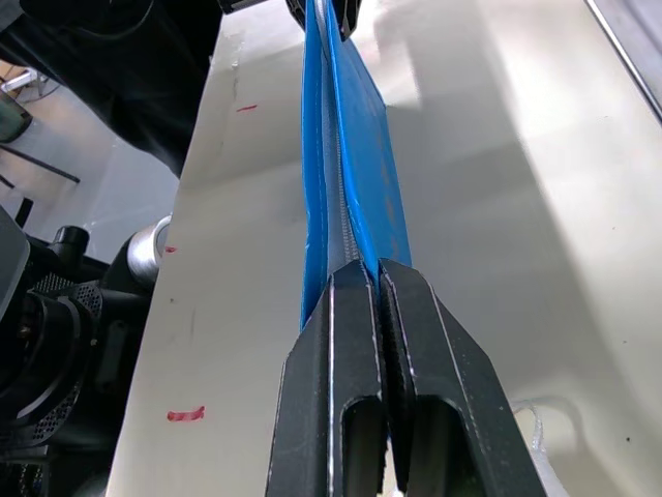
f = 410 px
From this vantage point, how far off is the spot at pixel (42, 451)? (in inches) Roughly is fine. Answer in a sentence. Seen from the camera, the spot at pixel (42, 451) lies at a depth of 11 in.
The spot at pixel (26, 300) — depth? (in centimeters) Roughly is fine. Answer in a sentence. The depth of the spot at pixel (26, 300) is 30 cm.
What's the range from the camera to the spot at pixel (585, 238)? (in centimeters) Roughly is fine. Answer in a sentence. From the viewpoint of this photo, the spot at pixel (585, 238) is 15 cm away.
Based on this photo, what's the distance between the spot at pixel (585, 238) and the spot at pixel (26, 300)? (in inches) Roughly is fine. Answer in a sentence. The actual distance between the spot at pixel (585, 238) and the spot at pixel (26, 300) is close to 14 in.
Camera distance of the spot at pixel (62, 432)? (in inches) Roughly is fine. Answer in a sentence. The spot at pixel (62, 432) sits 11 in from the camera.
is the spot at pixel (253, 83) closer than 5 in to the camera no
